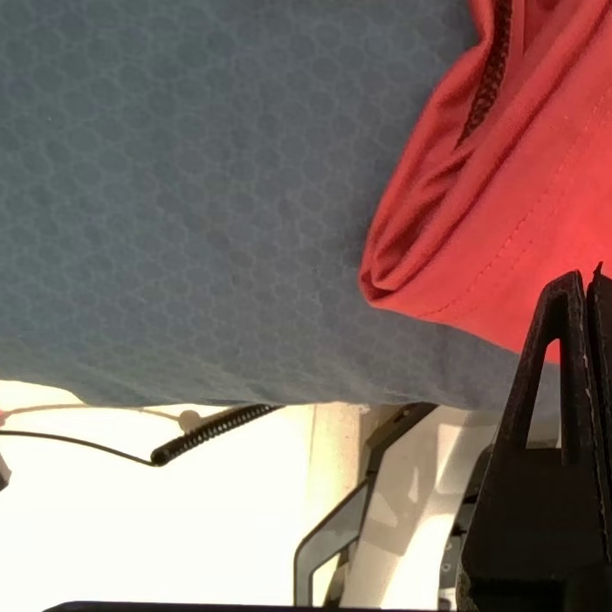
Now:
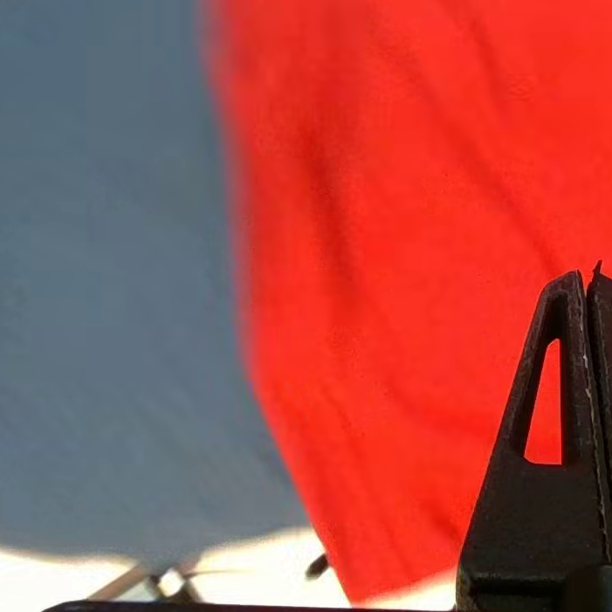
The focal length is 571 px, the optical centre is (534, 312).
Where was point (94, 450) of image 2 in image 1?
[113, 238]
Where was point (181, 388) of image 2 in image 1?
[252, 196]
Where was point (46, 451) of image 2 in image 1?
[47, 224]
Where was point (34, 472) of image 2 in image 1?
[20, 245]
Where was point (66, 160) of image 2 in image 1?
out of view
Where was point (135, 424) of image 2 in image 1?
[178, 223]
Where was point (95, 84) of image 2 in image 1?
out of view
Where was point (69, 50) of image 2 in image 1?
out of view
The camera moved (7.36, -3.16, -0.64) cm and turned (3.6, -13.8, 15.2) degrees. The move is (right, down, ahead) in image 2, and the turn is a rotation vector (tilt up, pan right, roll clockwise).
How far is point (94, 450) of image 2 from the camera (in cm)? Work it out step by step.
Same point in image 1: (113, 238)
Lens distortion: small
Without the rotation = (113, 238) rotated by (-3.6, 13.8, -15.2) degrees = (296, 363)
Disparity in x = 296 - 94 = 202 px
Pixels from centre = 296 - 534 = -238 px
Depth = (focal length * move right - pixels from centre * move ahead) / disparity = (571 * 7.36 - (-238) * (-0.64)) / 202 = (4202.56 - 152.32) / 202 = 4050.24 / 202 = 20.1 cm
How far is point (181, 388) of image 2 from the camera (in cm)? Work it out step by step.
Same point in image 1: (252, 196)
Lens distortion: small
Without the rotation = (252, 196) rotated by (-3.6, 13.8, -15.2) degrees = (394, 294)
Disparity in x = 394 - 181 = 213 px
Pixels from centre = 394 - 534 = -140 px
Depth = (focal length * move right - pixels from centre * move ahead) / disparity = (571 * 7.36 - (-140) * (-0.64)) / 213 = (4202.56 - 89.6) / 213 = 4112.96 / 213 = 19.3 cm
